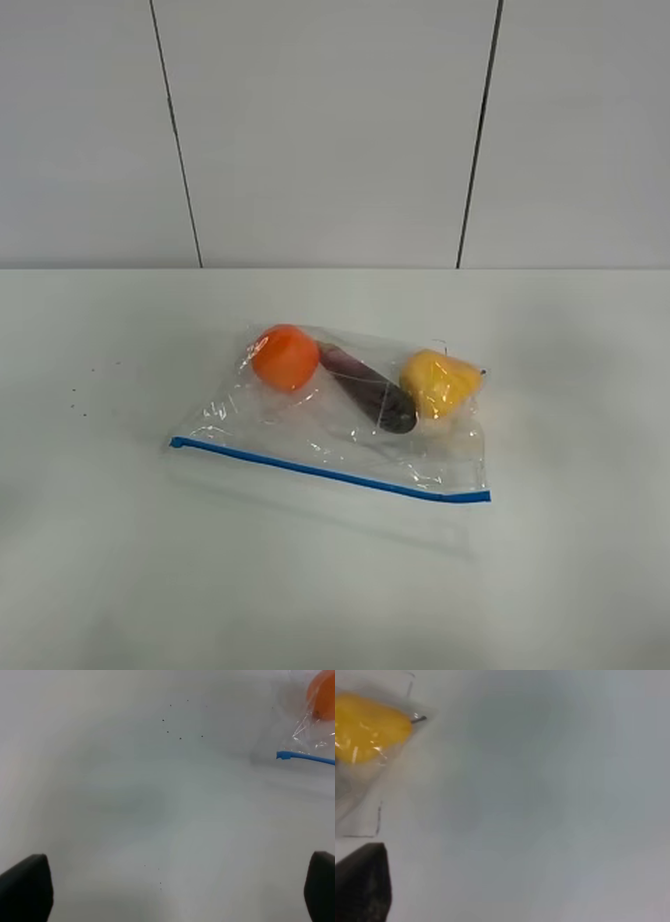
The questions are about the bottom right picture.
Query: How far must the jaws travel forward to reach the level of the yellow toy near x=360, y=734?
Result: 31.0 centimetres.
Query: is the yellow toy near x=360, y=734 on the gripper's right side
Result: Nope.
